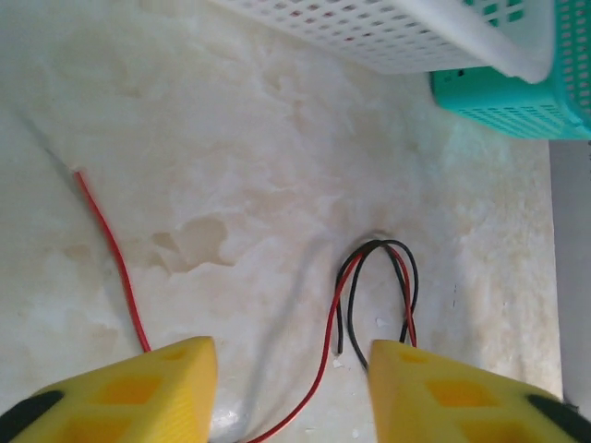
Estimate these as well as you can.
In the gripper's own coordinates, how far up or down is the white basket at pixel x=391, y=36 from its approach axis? up 3.1 inches
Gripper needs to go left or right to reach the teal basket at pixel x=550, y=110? right
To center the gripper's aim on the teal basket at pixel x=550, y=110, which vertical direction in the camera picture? up
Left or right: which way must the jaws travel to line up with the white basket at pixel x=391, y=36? right
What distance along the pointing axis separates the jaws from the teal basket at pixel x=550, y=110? 8.1 inches
